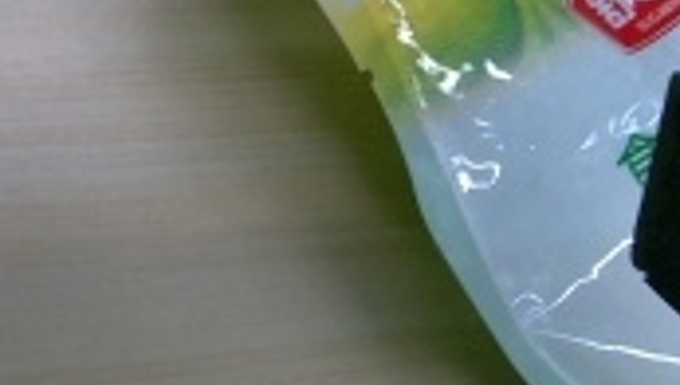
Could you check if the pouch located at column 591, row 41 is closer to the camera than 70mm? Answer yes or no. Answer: no
